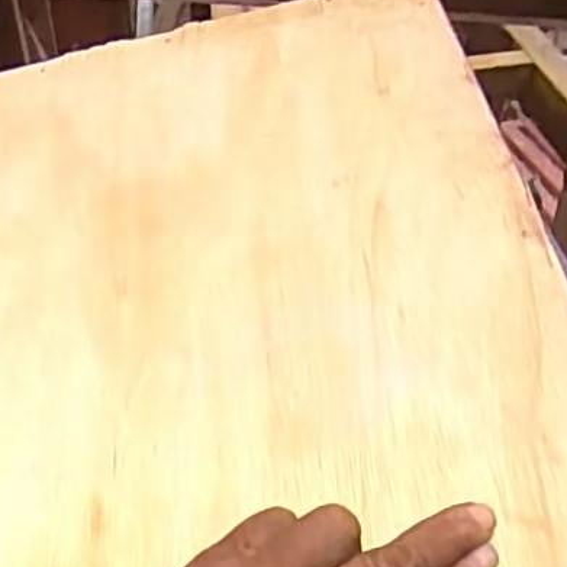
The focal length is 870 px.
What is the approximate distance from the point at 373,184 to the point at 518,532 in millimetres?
236

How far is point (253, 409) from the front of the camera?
44.0 cm

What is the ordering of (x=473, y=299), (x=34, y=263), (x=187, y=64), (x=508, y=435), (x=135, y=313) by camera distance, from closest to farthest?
(x=508, y=435)
(x=473, y=299)
(x=135, y=313)
(x=34, y=263)
(x=187, y=64)

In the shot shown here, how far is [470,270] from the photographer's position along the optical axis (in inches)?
18.62

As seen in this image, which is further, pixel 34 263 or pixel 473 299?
pixel 34 263

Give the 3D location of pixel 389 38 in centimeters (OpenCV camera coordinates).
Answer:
(7.9, -18.3, 64.9)

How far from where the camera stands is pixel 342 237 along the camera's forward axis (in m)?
0.513

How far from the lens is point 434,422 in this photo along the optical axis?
411 mm

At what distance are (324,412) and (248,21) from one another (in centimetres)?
39.8

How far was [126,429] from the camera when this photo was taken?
44.9 centimetres

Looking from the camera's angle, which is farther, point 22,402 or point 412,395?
point 22,402

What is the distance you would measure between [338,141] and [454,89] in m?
0.085

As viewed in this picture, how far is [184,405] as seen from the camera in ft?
1.479

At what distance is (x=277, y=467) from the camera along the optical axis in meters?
0.416

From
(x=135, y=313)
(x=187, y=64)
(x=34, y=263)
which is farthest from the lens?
(x=187, y=64)

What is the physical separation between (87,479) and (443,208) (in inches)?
9.73

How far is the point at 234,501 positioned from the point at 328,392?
0.235ft

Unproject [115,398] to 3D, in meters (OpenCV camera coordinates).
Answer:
(-0.090, 0.061, 0.468)

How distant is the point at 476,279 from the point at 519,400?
7.9cm

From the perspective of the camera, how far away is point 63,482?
0.433 meters

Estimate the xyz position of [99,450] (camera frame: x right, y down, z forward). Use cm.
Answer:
(-9.3, 8.4, 44.4)

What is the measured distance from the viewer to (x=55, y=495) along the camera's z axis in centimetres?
42.8

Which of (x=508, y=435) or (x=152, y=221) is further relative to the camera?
(x=152, y=221)
